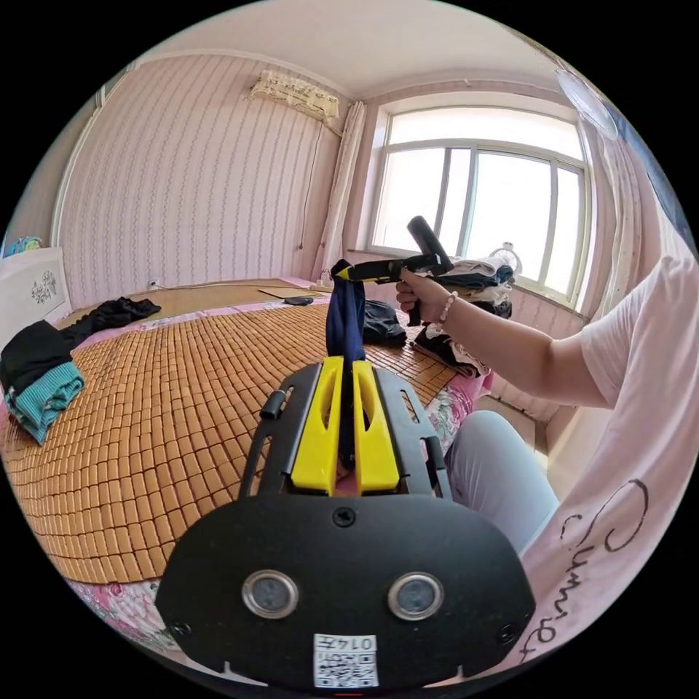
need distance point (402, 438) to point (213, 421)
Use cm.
Around 37.8 cm
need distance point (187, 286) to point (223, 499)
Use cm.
Around 179.3 cm
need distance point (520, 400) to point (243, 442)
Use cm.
Around 196.3 cm
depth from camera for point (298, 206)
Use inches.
Around 71.5 in
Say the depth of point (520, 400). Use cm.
Around 137.1 cm
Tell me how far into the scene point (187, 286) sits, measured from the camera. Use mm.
Around 1307 mm
